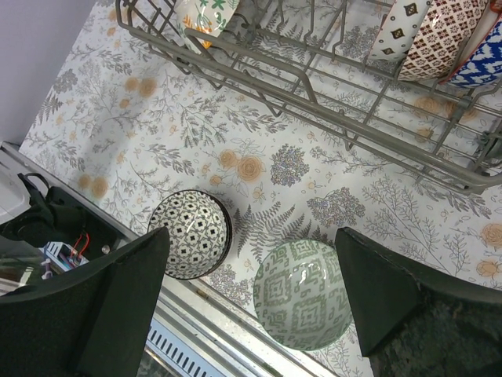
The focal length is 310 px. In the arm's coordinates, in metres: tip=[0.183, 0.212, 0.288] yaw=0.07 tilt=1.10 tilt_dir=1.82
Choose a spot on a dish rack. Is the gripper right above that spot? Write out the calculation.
Dish rack: at (286, 64)
Where the gripper would land: (319, 243)
Offset right in the picture ≈ 0.000 m
Offset up in the picture ≈ 0.140 m
Picture right, in the arm's axes = (cos(yaw), sin(yaw)) = (cos(0.07), sin(0.07)) = (0.998, 0.070)
Picture up, in the arm's axes = (-sin(yaw), cos(yaw)) = (-0.070, 0.998)
Move = offset right * picture right + offset up * picture up = 0.000 * (0.998, 0.070) + 0.140 * (-0.070, 0.998) = (-0.010, 0.140) m
Target = tip + move = (0.183, 0.212) + (-0.010, 0.140) = (0.173, 0.352) m
Length of the move = sqrt((-0.010)^2 + 0.140^2) = 0.140 m
Lined up (within 0.02 m)? 0.140 >= 0.02, so no
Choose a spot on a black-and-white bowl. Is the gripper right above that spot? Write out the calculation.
Black-and-white bowl: at (194, 216)
Where the gripper would land: (319, 243)
Offset right in the picture ≈ -0.161 m
Offset up in the picture ≈ 0.037 m
Picture right, in the arm's axes = (cos(yaw), sin(yaw)) = (cos(0.07), sin(0.07)) = (0.998, 0.070)
Picture up, in the arm's axes = (-sin(yaw), cos(yaw)) = (-0.070, 0.998)
Move = offset right * picture right + offset up * picture up = -0.161 * (0.998, 0.070) + 0.037 * (-0.070, 0.998) = (-0.163, 0.026) m
Target = tip + move = (0.183, 0.212) + (-0.163, 0.026) = (0.020, 0.238) m
Length of the move = sqrt((-0.163)^2 + 0.026^2) = 0.165 m
Lined up (within 0.02 m)? 0.165 >= 0.02, so no
